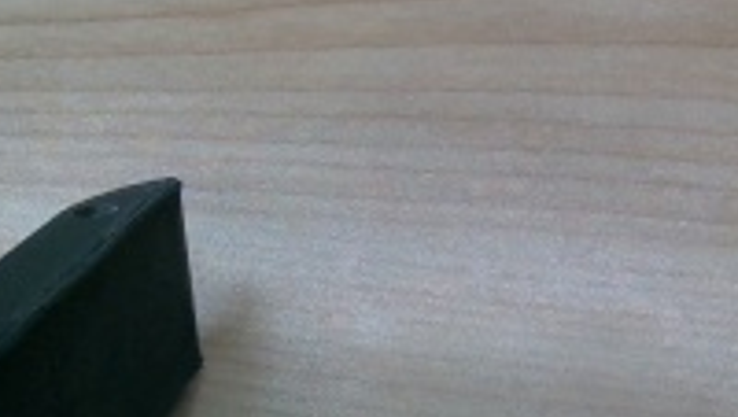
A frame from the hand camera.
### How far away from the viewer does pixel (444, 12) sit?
116 millimeters

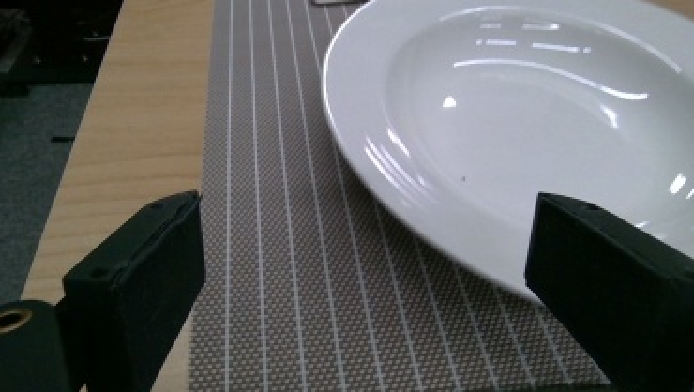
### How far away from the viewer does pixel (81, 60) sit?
1239 millimeters

